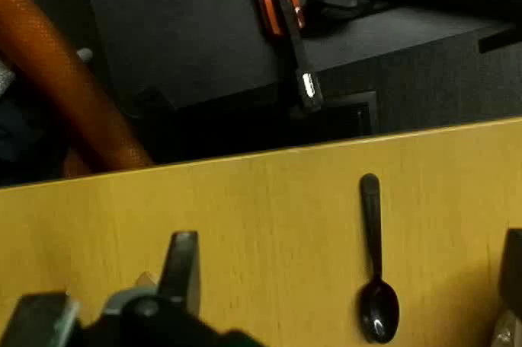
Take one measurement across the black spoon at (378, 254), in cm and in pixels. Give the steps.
Real size ≈ 15.1 cm
Opposite edges: (378, 182), (378, 342)
Apparent size = 342 - 182 = 160 px
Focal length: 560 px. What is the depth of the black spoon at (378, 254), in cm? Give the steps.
Distance from the camera = focal length * real size / apparent size = 560 * 15.1 / 160 = 52.9 cm
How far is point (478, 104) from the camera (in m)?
1.350
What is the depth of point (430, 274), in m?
0.533
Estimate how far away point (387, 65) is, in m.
1.325
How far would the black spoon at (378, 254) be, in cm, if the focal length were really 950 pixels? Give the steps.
Distance from the camera = focal length * real size / apparent size = 950 * 15.1 / 160 = 89.7 cm
